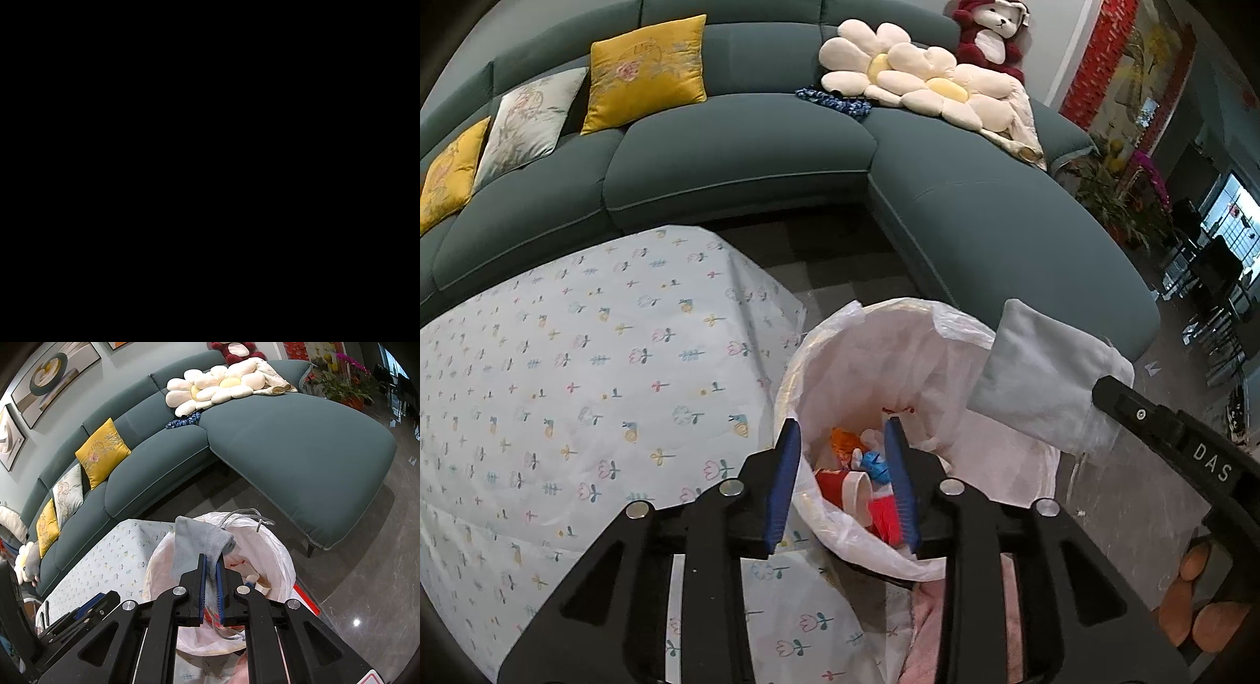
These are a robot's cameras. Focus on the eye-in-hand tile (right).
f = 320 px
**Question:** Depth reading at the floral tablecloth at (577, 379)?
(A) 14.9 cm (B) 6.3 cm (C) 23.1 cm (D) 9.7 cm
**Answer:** C

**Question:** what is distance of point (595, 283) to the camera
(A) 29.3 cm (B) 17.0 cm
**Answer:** A

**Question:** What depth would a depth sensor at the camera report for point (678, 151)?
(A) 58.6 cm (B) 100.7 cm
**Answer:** A

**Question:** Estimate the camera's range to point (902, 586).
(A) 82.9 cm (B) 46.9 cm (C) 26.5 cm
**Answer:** C

